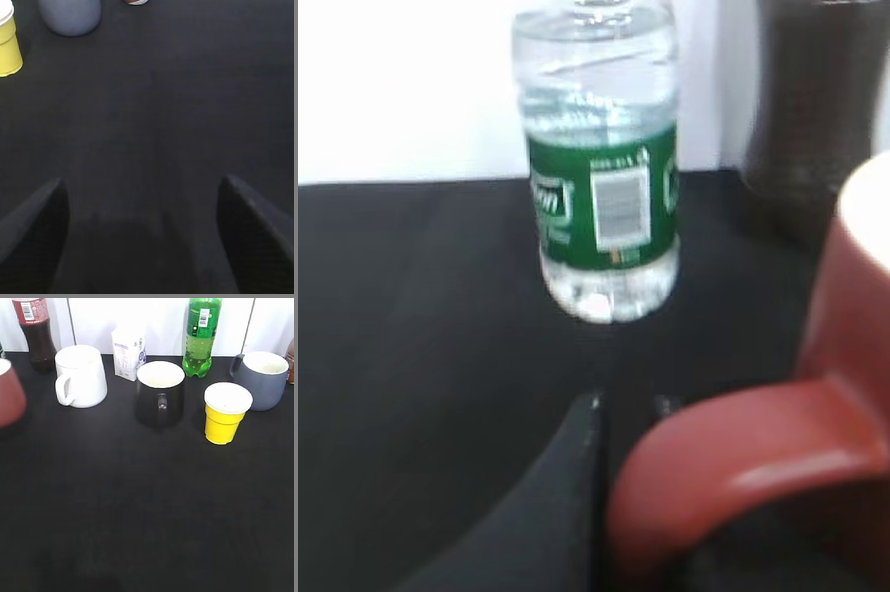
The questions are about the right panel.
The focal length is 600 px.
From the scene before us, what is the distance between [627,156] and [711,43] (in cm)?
14.8

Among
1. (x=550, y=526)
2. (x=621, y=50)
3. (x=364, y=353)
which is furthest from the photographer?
(x=364, y=353)

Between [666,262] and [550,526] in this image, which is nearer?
[550,526]

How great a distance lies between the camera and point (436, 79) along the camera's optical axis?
13.15 inches

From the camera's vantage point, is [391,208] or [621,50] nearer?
[621,50]

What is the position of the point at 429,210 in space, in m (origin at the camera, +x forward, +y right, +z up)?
(0.335, -0.090, 0.047)

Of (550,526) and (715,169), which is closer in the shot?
(550,526)

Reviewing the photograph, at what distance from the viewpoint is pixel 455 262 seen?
0.956 ft

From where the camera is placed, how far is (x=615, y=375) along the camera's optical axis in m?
0.223

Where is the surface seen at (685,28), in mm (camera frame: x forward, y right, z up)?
(313, 48, 140)

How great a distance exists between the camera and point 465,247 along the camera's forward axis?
0.991ft

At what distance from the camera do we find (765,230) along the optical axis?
11.30 inches

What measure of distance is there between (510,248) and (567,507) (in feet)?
0.761

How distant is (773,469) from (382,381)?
18.9 cm

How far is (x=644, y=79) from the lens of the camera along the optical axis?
0.197m

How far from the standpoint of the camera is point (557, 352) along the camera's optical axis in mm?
235

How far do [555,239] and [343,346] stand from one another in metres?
0.095

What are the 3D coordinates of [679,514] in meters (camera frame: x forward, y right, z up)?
(0.070, 0.010, -0.025)

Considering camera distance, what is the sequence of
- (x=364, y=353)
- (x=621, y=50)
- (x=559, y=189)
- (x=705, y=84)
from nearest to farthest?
1. (x=621, y=50)
2. (x=559, y=189)
3. (x=364, y=353)
4. (x=705, y=84)

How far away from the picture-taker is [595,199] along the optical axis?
0.215 metres

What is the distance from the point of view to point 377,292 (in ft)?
0.904

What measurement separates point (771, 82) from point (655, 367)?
0.429 ft

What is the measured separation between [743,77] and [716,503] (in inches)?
11.91
